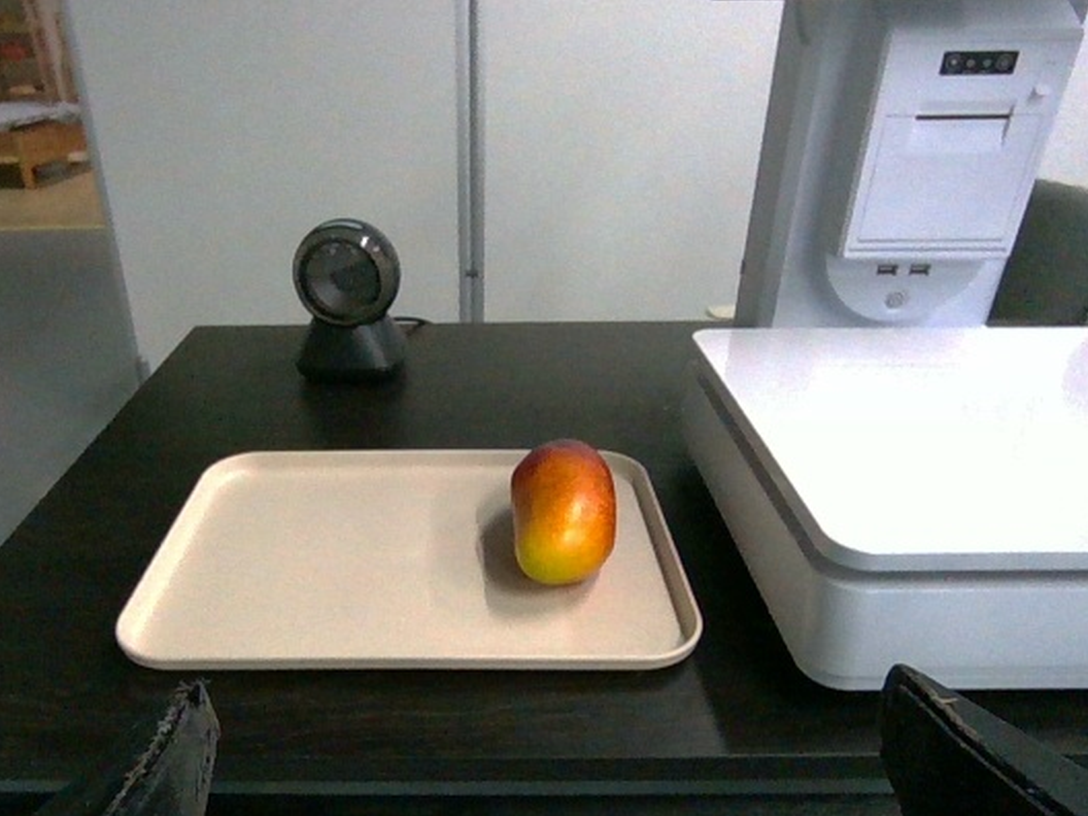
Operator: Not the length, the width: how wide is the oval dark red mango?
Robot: Best guess: 57 millimeters.
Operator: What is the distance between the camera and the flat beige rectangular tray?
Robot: I'd estimate 475 millimeters.
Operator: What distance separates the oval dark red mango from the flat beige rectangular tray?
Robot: Looks like 143 millimeters.
